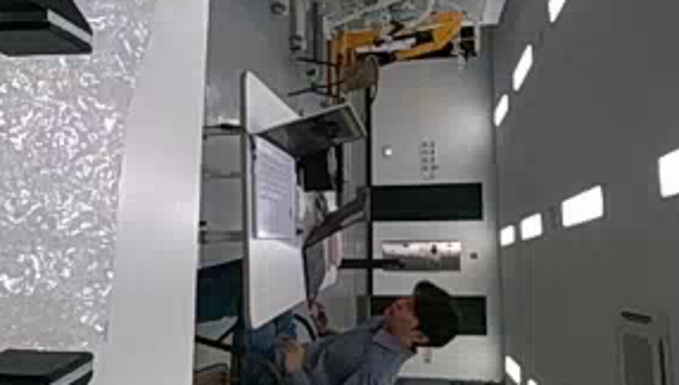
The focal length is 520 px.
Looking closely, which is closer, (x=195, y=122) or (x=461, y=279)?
(x=195, y=122)

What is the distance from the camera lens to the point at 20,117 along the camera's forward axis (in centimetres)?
31.0

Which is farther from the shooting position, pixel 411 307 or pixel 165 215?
pixel 411 307

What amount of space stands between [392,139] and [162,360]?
7.009 meters

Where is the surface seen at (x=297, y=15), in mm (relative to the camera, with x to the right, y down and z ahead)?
(-361, -1523, 4444)

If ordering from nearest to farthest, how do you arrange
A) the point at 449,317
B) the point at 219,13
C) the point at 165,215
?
the point at 165,215 → the point at 449,317 → the point at 219,13

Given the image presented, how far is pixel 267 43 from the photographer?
12.204ft

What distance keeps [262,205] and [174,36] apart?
0.678 m

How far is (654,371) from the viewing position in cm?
346.7

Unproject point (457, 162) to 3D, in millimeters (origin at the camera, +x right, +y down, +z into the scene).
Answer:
(1662, -419, 7392)

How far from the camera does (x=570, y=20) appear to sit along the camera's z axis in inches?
197.36

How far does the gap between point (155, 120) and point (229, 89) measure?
249.8 cm

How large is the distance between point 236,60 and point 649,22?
2.777 m

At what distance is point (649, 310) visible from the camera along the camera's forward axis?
3547 mm

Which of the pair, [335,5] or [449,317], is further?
[335,5]

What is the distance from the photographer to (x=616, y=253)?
13.292ft

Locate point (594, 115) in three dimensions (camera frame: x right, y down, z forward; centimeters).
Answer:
(217.7, -65.9, 446.8)

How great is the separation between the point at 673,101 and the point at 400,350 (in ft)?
8.601

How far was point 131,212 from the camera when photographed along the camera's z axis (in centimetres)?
48.6

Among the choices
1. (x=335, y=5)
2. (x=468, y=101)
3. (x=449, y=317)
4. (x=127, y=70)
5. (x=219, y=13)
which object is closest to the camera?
(x=127, y=70)

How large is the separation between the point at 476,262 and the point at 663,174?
14.222 ft

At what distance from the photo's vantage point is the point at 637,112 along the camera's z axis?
371.7cm

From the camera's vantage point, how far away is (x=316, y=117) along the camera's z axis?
1.215 meters
